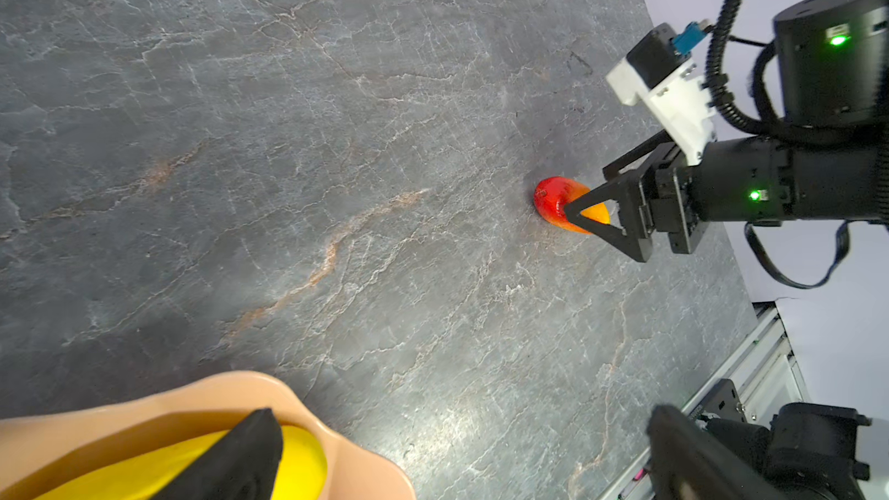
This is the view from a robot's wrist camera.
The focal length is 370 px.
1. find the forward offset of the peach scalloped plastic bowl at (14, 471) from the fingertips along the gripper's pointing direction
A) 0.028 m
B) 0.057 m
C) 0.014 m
A
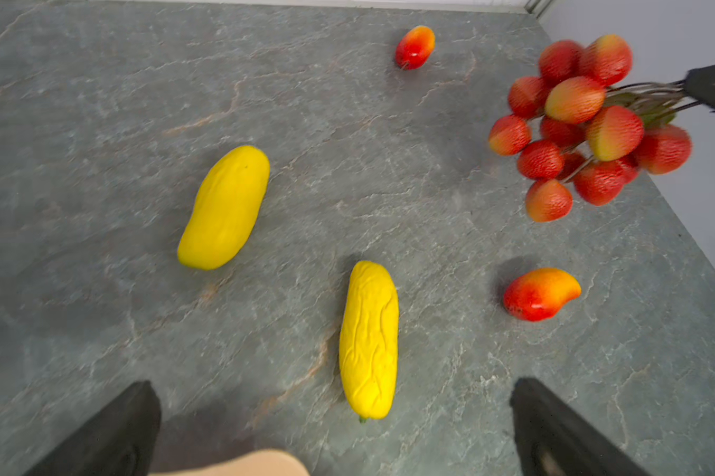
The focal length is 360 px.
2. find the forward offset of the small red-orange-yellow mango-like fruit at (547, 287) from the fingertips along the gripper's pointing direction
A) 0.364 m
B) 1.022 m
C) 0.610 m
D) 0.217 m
D
